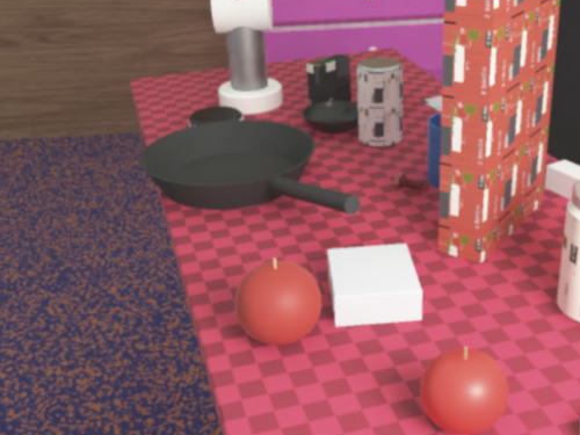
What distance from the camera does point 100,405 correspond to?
1.838 meters

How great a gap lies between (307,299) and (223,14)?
71.3 centimetres

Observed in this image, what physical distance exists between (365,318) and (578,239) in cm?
21.5

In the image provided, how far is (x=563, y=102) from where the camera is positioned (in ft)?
5.605

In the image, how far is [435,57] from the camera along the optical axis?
2437 mm

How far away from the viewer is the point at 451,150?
85.1 centimetres

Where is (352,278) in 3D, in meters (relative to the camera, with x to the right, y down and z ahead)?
(0.062, 0.062, 0.806)

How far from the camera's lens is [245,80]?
137.4cm

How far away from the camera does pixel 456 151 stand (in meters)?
0.848

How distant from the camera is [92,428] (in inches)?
69.63

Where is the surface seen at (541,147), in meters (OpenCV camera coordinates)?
(0.301, -0.084, 0.956)

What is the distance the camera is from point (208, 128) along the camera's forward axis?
1.217 meters

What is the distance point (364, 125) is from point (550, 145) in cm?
75.3

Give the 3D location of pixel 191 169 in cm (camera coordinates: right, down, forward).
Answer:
(-14.0, -6.8, 116.8)

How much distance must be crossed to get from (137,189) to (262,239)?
201.5 centimetres

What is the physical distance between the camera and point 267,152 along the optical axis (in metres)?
1.205
